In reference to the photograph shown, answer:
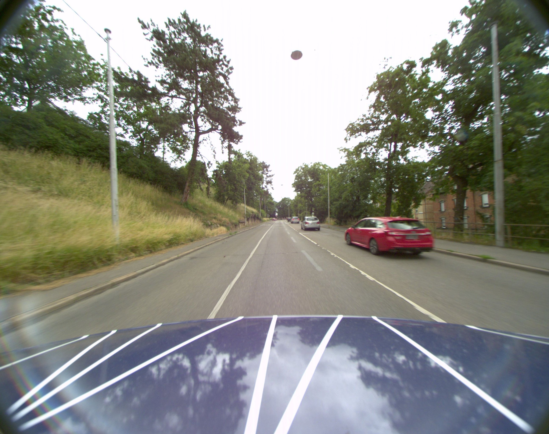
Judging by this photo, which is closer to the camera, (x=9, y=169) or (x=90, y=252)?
(x=90, y=252)

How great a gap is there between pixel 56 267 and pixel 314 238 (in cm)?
1279

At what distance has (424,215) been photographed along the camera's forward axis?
4262 centimetres

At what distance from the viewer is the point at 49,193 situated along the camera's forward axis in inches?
416

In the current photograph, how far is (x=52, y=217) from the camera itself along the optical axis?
7586 mm

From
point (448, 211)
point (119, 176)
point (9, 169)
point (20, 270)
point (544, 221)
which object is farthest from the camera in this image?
point (448, 211)

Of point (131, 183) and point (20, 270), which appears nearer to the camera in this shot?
point (20, 270)

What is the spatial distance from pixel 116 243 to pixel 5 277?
105 inches

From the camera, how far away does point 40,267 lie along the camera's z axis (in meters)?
4.86

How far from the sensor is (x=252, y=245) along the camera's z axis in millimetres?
11762

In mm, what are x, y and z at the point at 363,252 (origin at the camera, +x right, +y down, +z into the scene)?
(3950, 1504, 8696)

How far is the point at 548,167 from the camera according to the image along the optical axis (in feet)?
24.2

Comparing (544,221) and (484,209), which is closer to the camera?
(544,221)

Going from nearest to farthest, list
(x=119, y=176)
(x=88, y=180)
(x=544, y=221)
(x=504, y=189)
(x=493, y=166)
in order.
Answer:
(x=544, y=221) < (x=504, y=189) < (x=493, y=166) < (x=88, y=180) < (x=119, y=176)

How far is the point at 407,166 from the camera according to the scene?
19.1m

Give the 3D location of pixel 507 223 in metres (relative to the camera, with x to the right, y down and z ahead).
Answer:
(9.59, 0.19, 7.96)

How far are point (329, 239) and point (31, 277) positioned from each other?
523 inches

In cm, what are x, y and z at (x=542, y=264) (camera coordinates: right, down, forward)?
(782, 132, 566)

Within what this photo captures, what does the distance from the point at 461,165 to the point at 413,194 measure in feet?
19.4

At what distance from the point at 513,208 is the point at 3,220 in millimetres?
17811

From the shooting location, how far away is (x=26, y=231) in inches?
241

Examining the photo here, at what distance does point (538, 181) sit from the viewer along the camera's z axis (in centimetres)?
736

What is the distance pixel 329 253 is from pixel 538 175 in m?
8.53
